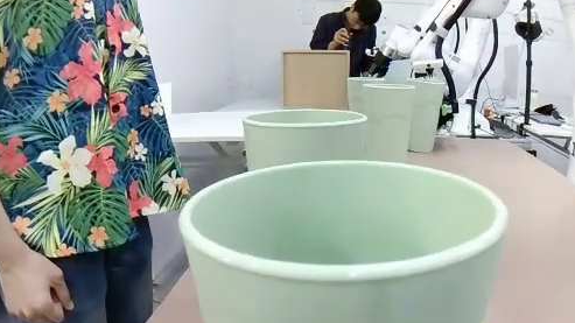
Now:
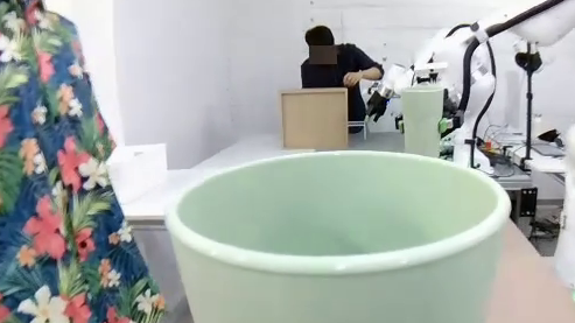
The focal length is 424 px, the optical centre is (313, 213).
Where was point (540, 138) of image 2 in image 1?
[537, 111]
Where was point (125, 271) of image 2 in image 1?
[153, 146]
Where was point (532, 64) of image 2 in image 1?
[532, 33]
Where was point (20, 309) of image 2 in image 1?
[39, 160]
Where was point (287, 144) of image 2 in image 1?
[287, 101]
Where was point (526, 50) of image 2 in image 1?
[526, 19]
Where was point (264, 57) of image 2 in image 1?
[264, 25]
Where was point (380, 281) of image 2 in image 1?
moved
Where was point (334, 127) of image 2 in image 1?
[334, 86]
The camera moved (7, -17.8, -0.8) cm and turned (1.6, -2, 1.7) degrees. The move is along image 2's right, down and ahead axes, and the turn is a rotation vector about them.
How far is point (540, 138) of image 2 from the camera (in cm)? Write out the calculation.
Match in image 1: (537, 111)
Lens distortion: too large to triangulate
Depth by eye ≈ 263.9 cm
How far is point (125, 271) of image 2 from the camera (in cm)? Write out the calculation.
Match in image 1: (153, 146)
Lens distortion: too large to triangulate
Depth by eye ≈ 66.5 cm
